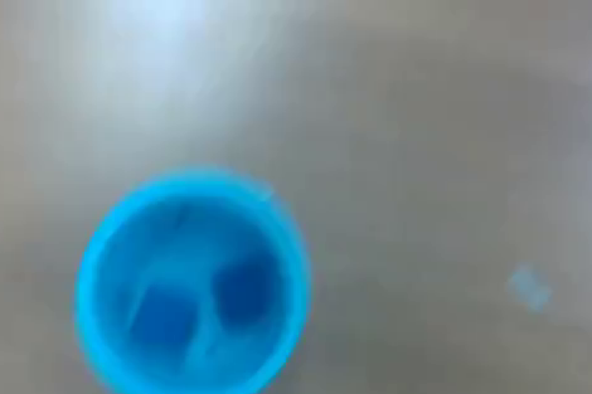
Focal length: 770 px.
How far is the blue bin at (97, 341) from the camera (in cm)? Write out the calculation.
True size: about 10.2 cm
Edge pixels: (76, 295), (309, 295)
Apparent size = 309 - 76 = 233 px
Distance = focal length * true size / apparent size = 770 * 10.2 / 233 = 33.7 cm
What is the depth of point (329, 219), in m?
0.398
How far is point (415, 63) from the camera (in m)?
0.386
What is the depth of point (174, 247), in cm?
39.5
